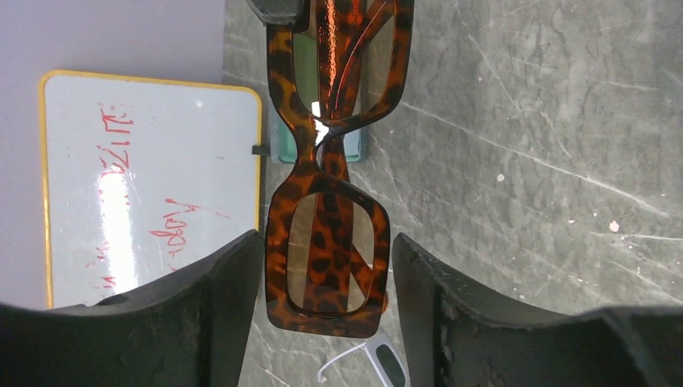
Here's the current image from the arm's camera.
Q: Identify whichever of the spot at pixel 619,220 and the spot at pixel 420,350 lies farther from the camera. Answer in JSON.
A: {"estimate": "spot at pixel 619,220"}
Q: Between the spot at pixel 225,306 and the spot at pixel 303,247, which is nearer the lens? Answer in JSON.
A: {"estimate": "spot at pixel 225,306"}
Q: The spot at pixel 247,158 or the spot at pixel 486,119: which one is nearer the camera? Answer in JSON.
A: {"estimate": "spot at pixel 486,119"}
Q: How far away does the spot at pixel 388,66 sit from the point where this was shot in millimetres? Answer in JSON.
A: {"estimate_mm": 110}
